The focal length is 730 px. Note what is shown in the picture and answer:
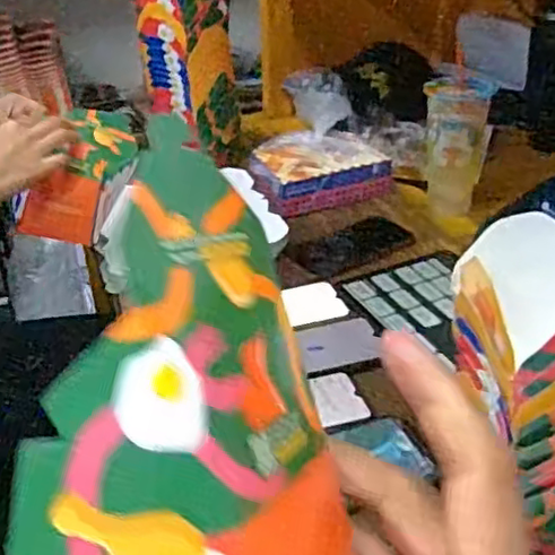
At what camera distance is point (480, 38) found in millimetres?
1350

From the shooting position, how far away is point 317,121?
3.558 ft

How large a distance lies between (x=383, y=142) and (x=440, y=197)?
19.2 cm

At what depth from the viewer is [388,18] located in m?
1.360

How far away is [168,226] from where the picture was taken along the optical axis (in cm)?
23.1

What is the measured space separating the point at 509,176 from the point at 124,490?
1132 mm

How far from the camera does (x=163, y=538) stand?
7.87 inches

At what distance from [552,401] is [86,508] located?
0.362m

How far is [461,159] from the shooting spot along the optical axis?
0.978m

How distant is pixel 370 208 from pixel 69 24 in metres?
1.154

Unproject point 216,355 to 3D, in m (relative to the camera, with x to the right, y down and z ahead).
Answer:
(-0.020, 0.024, 0.223)

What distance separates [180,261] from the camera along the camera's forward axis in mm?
227

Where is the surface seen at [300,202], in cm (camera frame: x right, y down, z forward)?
(2.7, -10.7, 104.9)

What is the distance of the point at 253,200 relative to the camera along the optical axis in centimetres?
103.7

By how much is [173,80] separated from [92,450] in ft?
2.974

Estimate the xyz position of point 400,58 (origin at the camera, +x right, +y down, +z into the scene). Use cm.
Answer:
(19.8, -36.6, 123.9)

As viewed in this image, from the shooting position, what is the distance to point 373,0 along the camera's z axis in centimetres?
134.5
